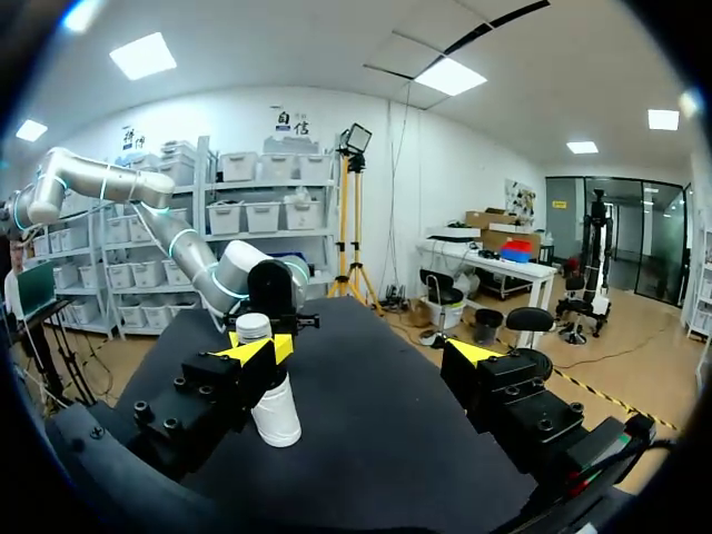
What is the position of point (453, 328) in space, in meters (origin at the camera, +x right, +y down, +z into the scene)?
(0.910, 0.655, 2.135)

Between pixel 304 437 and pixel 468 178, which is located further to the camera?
pixel 468 178

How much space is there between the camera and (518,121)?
89.64 inches

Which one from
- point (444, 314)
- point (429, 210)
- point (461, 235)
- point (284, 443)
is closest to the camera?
point (284, 443)

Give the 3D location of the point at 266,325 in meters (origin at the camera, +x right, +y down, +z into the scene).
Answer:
(-0.101, 0.067, 0.231)

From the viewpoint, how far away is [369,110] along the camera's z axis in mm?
2327

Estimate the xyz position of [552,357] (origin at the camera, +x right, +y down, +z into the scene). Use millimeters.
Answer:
(1620, 807, 1372)

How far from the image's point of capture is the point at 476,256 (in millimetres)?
1857

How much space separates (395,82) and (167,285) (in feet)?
9.727

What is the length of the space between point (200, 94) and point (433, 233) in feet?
10.153

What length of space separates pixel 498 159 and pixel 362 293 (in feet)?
10.177

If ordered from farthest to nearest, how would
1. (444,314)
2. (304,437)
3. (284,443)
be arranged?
1. (444,314)
2. (304,437)
3. (284,443)

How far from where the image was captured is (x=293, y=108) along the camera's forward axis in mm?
2049

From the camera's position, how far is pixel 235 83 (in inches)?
67.00

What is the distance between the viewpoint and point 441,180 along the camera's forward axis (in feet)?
9.147

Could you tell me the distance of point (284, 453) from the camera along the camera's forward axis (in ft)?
0.766

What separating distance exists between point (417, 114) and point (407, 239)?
1664mm

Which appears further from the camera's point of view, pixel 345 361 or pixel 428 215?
pixel 428 215

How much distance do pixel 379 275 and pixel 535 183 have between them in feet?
12.949

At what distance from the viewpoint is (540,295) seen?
8.954 ft

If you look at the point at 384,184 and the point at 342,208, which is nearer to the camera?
the point at 342,208

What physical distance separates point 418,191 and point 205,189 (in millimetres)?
2294

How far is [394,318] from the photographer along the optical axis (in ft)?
8.051
